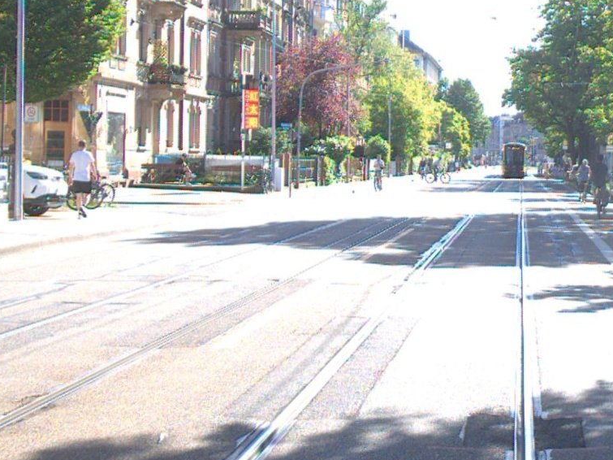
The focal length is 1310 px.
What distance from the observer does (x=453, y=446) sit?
7.18 meters

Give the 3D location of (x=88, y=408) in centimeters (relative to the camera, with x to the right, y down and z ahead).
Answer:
(-133, 104, 844)

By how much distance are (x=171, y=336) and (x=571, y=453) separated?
17.9 ft

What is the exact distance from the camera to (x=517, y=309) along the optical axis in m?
13.5

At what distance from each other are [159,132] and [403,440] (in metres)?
56.9

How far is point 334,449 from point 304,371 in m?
2.70

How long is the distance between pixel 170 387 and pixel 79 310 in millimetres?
5075

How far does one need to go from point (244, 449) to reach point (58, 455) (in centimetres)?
96

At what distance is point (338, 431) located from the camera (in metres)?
7.60

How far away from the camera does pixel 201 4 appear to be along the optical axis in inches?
2733

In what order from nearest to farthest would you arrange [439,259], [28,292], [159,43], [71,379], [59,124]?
[71,379]
[28,292]
[439,259]
[59,124]
[159,43]

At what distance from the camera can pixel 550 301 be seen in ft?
47.4

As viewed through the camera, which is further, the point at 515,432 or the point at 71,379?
the point at 71,379

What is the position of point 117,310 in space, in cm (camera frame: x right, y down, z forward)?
(-187, 76, 1364)

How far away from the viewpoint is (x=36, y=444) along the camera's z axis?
740cm

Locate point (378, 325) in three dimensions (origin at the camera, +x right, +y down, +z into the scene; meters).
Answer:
(0.68, 0.86, 12.41)

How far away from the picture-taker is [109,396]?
8.75m

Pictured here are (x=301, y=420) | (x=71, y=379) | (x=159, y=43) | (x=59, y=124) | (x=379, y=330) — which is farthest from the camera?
(x=159, y=43)

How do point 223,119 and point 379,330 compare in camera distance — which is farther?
point 223,119

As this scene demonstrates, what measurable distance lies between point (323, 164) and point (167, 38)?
41.9 ft

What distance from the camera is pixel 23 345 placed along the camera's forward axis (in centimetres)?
1114

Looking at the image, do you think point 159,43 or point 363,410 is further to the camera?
point 159,43

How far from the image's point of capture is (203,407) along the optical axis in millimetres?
8314
